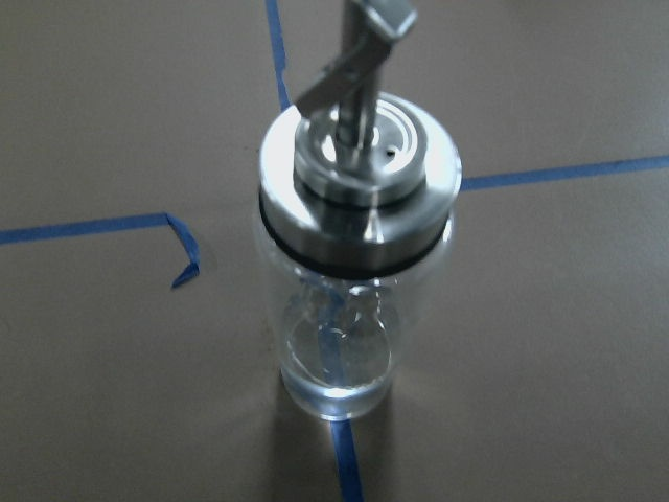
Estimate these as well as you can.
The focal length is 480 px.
What's the range from the camera to the surface at (428,366)? Round it. Answer: 26 centimeters
Calculate the distance from the surface at (159,455) to the surface at (453,87). Round it. Answer: 32 centimeters
Compared with the surface at (562,388), is the surface at (283,145) closer to the camera? Return a boolean. Answer: true
Looking at this photo, would you say the surface at (159,455) is nearer to the camera than the surface at (623,159)? Return a boolean. Answer: true
